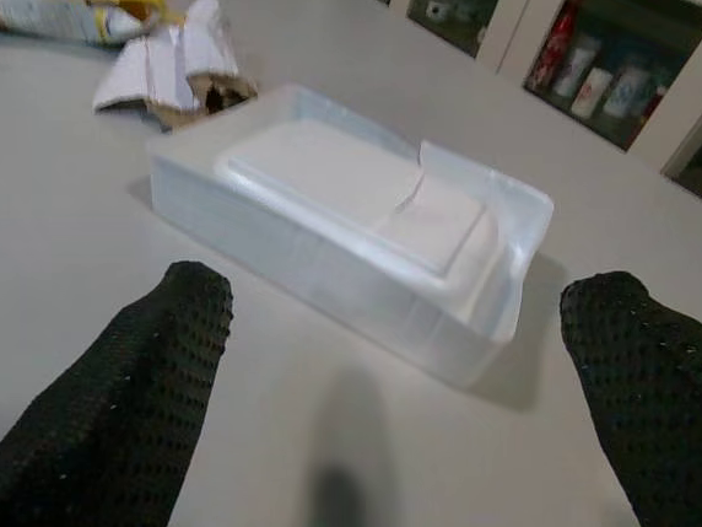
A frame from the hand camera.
Query: Is the spot at pixel (442, 301) nearer the camera than the spot at pixel (590, 312), or is it the reverse?
Result: The spot at pixel (590, 312).
Query: Is the spot at pixel (151, 96) nearer the camera than the spot at pixel (433, 378), or is it the reverse?
Result: The spot at pixel (433, 378).
Query: Is the spot at pixel (303, 145) nearer the camera than the spot at pixel (399, 331), or is it the reverse?
Result: The spot at pixel (399, 331).
